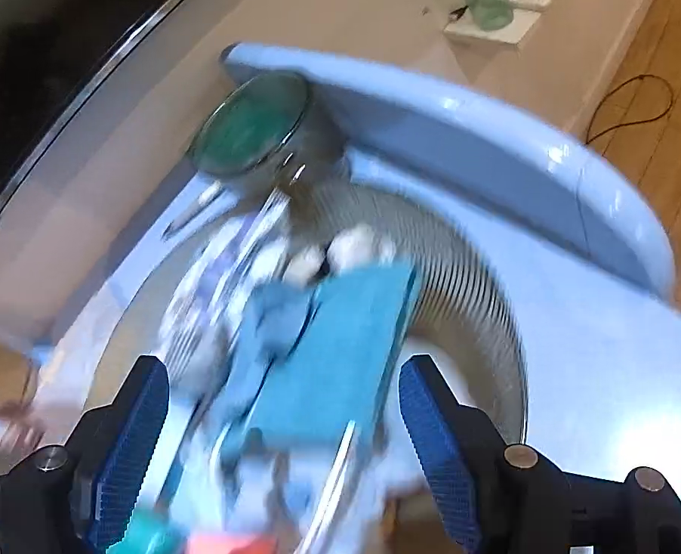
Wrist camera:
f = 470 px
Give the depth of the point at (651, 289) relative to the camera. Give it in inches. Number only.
8.5
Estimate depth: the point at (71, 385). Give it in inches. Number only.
16.0
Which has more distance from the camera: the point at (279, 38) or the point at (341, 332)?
point at (279, 38)
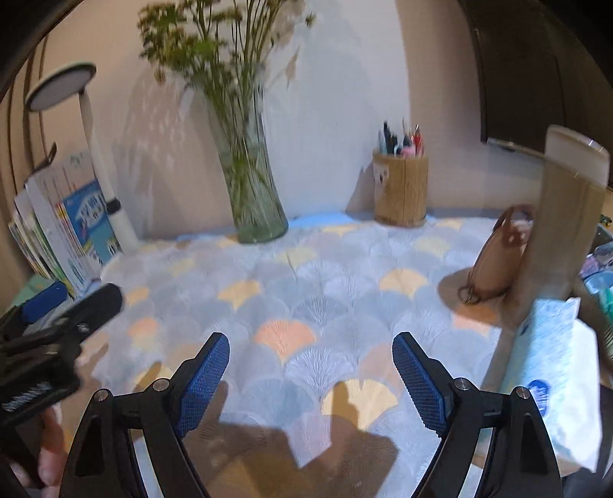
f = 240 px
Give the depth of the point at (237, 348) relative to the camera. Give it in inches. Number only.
8.4
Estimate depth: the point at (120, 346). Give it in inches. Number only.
8.7
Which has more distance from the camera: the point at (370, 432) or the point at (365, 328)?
point at (365, 328)
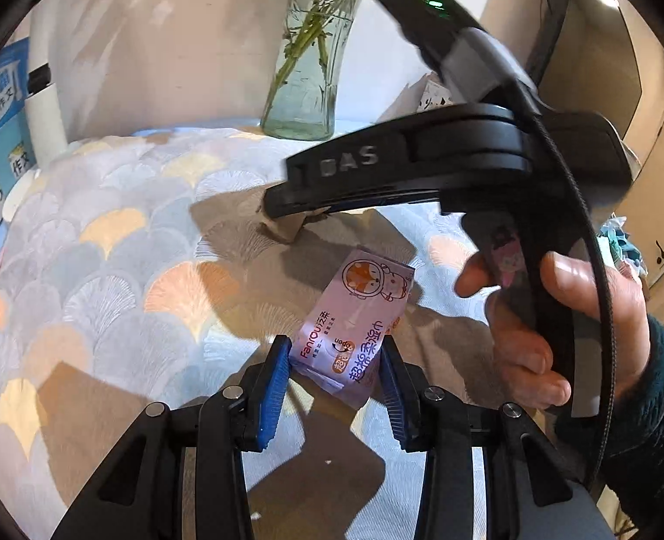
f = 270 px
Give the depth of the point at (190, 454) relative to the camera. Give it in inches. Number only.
3.3
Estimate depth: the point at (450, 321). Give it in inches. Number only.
6.4
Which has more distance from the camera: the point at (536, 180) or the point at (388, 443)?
point at (388, 443)
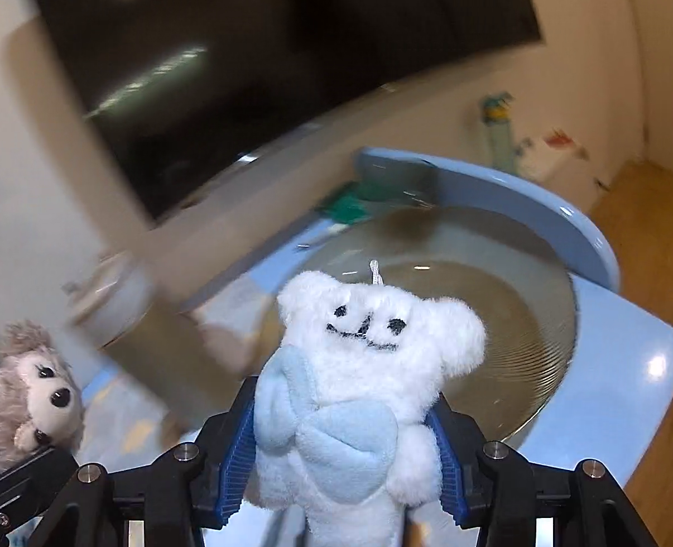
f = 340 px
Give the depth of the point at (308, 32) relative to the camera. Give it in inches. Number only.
15.1
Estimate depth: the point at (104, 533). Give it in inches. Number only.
1.7
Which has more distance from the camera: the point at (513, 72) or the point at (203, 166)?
point at (513, 72)
